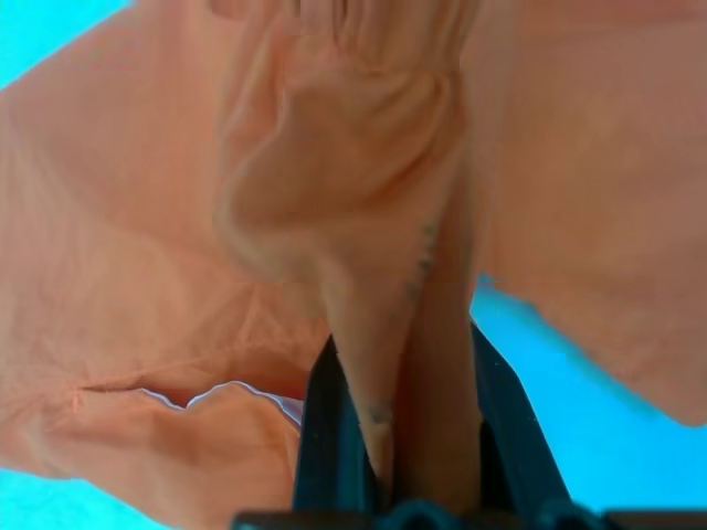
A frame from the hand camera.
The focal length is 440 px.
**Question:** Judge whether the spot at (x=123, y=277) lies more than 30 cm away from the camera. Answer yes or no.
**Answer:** no

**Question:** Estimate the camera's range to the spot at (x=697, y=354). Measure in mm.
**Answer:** 121 mm

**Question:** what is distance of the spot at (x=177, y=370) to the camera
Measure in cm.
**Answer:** 14.0 cm

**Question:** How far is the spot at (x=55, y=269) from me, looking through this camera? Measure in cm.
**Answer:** 15.5 cm

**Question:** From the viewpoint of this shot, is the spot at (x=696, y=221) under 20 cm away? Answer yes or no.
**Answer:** yes

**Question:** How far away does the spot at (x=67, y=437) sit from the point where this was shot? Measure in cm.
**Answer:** 15.4 cm

